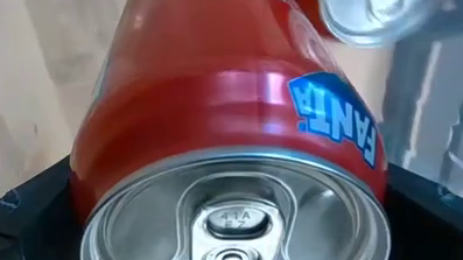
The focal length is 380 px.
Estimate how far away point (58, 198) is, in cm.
7.4
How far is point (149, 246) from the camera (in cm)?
7.7
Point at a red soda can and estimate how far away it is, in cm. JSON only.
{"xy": [230, 163], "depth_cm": 6.6}
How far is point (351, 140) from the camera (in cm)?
7.0
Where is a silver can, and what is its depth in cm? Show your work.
Location: (240, 227)
Edges: (86, 229), (387, 229)
Size in pixels = 387 − 86 = 301 px
Real size ≈ 5.8 cm
Distance from the camera = focal length × real size / size in pixels = 380 × 5.8 / 301 = 7.3 cm
